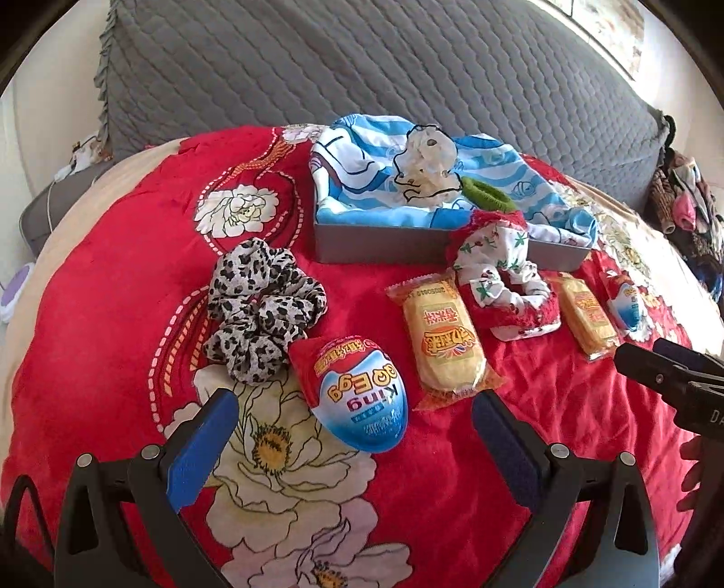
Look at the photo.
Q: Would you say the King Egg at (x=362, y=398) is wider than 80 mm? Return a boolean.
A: False
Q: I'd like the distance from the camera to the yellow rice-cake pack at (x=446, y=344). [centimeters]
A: 16.0 cm.
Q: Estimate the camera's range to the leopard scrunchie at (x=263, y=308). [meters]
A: 0.162 m.
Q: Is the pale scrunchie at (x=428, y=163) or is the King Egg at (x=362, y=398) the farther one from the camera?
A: The pale scrunchie.
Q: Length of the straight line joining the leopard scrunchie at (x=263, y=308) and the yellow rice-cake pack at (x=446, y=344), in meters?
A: 0.112 m.
